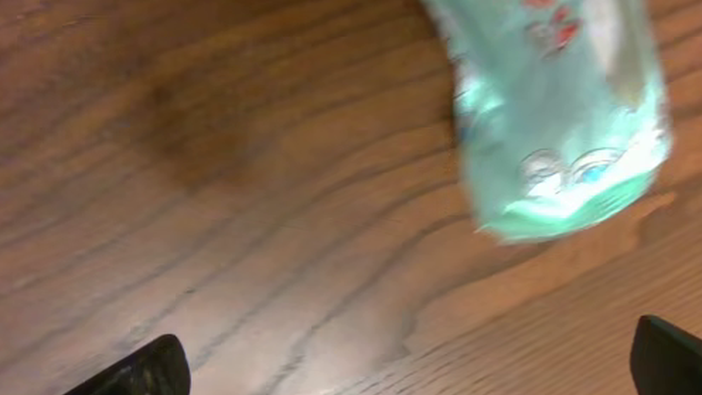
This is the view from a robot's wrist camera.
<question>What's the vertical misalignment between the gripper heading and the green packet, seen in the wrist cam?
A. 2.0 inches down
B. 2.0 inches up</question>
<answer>B.</answer>
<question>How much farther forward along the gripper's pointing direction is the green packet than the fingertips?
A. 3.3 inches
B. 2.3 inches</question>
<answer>B.</answer>
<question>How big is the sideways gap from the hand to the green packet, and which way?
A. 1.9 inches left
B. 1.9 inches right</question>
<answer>B.</answer>
